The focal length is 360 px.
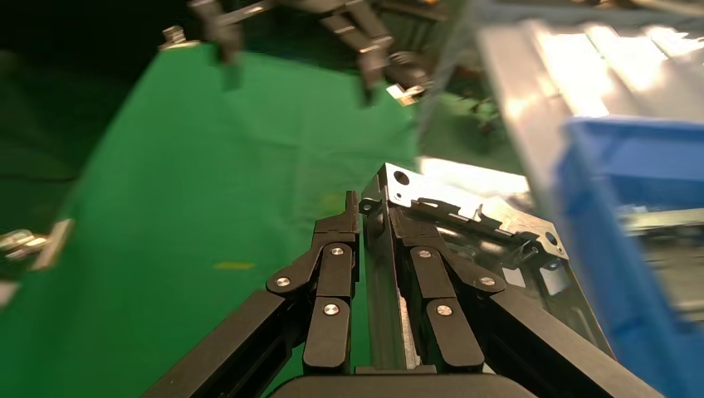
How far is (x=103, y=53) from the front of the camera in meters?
1.754

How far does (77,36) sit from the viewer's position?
66.38 inches

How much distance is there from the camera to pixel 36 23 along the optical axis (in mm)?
1629

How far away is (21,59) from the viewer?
1.732 metres

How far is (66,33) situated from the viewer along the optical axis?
1669 millimetres

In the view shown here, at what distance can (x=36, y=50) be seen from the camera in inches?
67.92
